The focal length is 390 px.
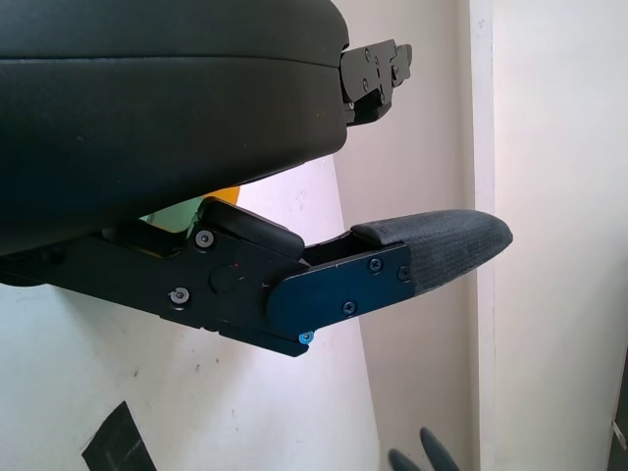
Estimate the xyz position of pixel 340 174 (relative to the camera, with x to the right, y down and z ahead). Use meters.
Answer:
(0.045, -0.094, 0.630)

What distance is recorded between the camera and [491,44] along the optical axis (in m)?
0.490

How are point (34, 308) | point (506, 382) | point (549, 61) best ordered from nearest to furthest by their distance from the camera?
1. point (34, 308)
2. point (549, 61)
3. point (506, 382)

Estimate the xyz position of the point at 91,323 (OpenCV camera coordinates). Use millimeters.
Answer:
(-102, 42, 175)

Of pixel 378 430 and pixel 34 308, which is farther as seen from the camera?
pixel 378 430

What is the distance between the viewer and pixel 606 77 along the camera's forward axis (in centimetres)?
50.1

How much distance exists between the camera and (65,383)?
0.524ft

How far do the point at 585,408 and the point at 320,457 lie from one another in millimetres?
517

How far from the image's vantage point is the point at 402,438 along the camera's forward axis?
0.756m

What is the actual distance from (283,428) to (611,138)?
0.564m

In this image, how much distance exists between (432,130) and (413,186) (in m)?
0.089

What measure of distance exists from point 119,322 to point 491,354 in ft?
1.996

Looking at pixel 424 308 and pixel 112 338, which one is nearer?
pixel 112 338

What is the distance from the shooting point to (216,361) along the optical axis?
275mm

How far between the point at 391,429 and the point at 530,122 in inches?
23.88

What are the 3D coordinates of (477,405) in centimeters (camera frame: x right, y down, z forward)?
(28.9, 30.6, 67.2)

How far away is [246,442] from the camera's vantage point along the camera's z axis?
0.988ft

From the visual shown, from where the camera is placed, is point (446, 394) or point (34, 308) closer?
point (34, 308)

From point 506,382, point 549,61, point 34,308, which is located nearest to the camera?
point 34,308

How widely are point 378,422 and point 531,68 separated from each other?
2.194 feet

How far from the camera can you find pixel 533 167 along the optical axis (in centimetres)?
55.8

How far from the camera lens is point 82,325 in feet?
0.560

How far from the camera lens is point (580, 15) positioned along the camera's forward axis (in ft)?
1.591
